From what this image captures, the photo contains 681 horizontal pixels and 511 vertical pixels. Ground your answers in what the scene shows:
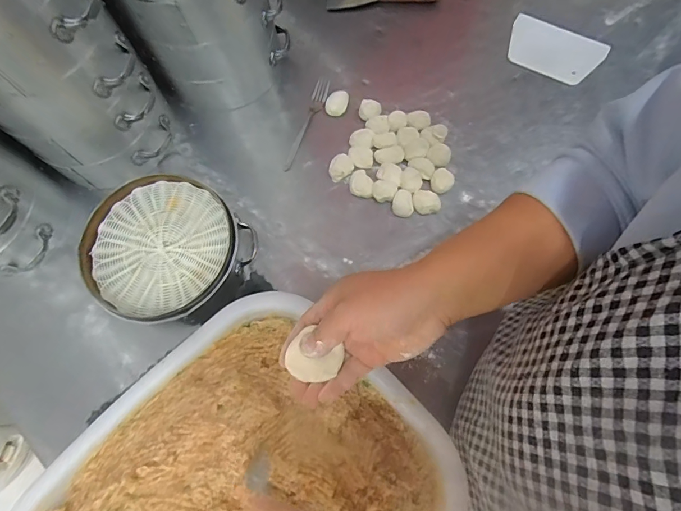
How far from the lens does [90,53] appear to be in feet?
1.594

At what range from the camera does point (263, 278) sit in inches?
22.07

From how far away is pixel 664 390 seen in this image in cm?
18.2

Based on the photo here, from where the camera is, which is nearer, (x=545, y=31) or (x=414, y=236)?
(x=414, y=236)

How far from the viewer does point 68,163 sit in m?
0.558

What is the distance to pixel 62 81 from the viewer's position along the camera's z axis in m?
0.478

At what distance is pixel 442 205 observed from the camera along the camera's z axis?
579 mm

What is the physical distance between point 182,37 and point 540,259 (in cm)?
50.0

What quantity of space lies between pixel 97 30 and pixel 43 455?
518 millimetres

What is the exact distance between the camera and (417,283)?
293 millimetres

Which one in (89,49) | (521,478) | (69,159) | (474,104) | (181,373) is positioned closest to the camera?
(521,478)

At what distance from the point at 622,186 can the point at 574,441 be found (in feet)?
0.605

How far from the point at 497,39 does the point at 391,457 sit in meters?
0.651

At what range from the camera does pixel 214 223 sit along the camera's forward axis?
531 mm

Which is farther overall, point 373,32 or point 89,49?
point 373,32

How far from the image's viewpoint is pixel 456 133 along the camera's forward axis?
0.624 metres

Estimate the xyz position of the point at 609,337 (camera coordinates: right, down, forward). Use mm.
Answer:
(137, 42, 209)

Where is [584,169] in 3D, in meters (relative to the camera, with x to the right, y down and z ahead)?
(0.183, -0.065, 0.308)

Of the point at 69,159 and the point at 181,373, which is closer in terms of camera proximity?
the point at 181,373

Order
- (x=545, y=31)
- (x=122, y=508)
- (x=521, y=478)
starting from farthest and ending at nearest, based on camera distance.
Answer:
(x=545, y=31) > (x=122, y=508) > (x=521, y=478)

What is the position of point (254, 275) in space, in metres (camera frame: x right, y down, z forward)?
(-0.118, 0.027, 0.559)

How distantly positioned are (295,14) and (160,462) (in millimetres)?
685

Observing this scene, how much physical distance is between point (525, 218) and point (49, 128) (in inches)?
21.24
